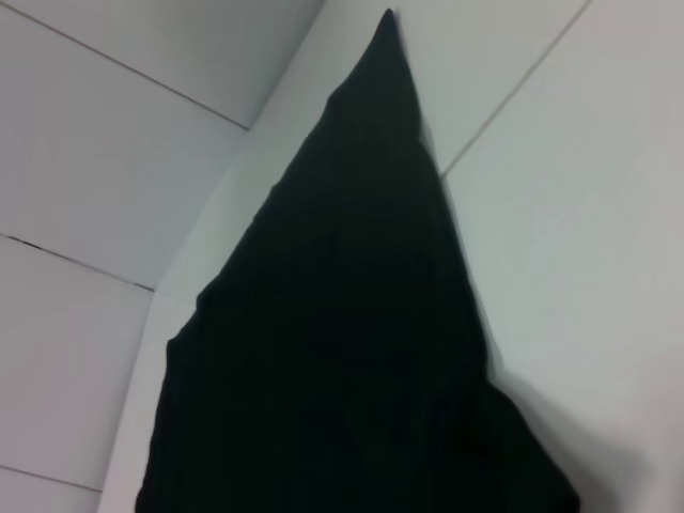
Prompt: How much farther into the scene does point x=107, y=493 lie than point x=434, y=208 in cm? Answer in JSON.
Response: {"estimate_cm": 53.1}

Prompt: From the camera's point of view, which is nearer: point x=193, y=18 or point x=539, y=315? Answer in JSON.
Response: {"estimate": "point x=539, y=315"}

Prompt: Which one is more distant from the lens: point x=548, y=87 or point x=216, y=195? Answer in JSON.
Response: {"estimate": "point x=216, y=195"}

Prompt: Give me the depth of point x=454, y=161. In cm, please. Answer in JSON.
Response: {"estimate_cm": 38.5}

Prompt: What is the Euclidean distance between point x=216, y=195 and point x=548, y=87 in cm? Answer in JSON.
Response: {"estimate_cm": 78.4}

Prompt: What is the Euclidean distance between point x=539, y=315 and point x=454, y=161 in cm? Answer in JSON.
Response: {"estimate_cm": 14.5}

